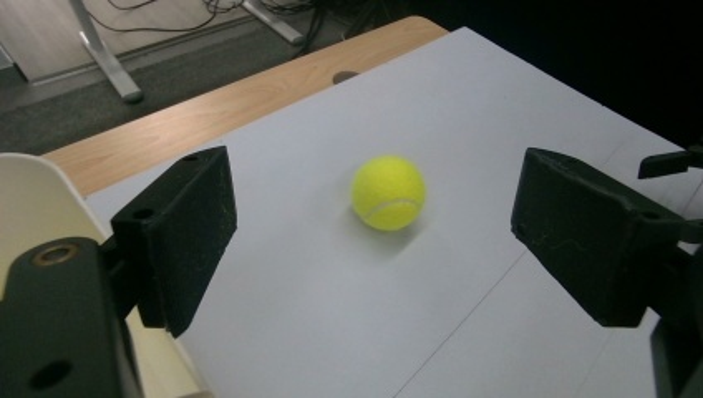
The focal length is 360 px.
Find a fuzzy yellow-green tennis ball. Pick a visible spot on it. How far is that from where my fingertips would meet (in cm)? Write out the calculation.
Where the fingertips would meet: at (367, 183), depth: about 10.8 cm
Fuzzy yellow-green tennis ball: at (387, 186), depth: about 29.5 cm
Forward = object depth - fingertip depth = 29.5 - 10.8 = 18.7 cm
Right of the fingertips: about 2.5 cm
Down from the fingertips: about -0.6 cm
Distance = sqrt(forward^2 + right^2 + down^2) = sqrt(18.7^2 + 2.5^2 + (-0.6)^2) = 18.9 cm
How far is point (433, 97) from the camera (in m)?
0.479
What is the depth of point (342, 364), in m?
0.262
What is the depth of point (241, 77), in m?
1.577
